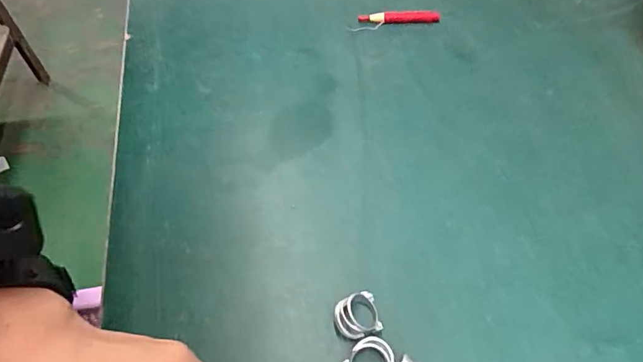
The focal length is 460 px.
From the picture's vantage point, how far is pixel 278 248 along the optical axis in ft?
0.933

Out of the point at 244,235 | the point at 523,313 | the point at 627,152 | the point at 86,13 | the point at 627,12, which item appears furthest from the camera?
the point at 86,13

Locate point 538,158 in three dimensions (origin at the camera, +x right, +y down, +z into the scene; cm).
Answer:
(15.4, -1.6, 32.9)

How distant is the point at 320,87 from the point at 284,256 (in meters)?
0.147

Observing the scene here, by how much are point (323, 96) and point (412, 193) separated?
0.346ft

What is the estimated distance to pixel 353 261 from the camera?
0.280 metres

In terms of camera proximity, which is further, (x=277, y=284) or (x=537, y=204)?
(x=537, y=204)

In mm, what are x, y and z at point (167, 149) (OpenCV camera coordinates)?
(-110, -22, 327)

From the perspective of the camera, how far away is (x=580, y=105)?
0.363 meters

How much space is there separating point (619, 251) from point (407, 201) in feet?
0.426

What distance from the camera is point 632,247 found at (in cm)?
28.6

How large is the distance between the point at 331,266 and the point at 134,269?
0.116m

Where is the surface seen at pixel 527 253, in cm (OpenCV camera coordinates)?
(12.4, 4.4, 28.2)

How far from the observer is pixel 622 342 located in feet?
0.832

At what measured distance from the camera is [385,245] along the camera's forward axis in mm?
288

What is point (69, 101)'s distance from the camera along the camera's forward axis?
128.0 cm

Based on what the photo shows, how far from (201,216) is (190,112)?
93 millimetres

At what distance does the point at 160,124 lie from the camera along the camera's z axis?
0.340 m

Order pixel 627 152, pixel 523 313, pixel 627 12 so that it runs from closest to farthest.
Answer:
pixel 523 313, pixel 627 152, pixel 627 12

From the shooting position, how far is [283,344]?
25.4 cm

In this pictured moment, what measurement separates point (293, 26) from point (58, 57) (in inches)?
50.18

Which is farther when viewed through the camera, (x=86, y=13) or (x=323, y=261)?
(x=86, y=13)

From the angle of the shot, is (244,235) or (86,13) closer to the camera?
(244,235)
